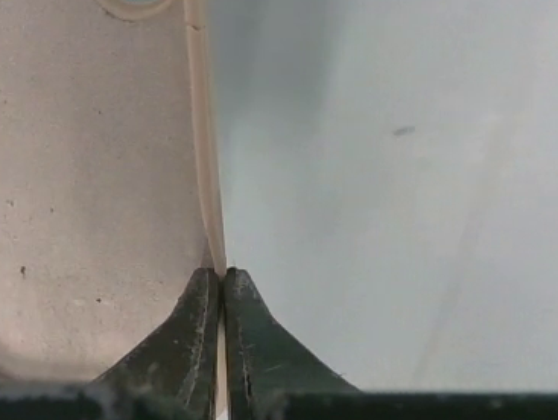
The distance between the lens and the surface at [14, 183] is 16cm.
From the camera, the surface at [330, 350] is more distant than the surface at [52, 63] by 7cm.
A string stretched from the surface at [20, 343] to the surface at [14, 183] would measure 5cm.
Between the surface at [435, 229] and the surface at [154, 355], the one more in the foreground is the surface at [154, 355].
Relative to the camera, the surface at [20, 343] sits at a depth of 17cm.
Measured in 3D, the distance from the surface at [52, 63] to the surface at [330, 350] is 14cm.
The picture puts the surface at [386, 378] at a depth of 23cm.
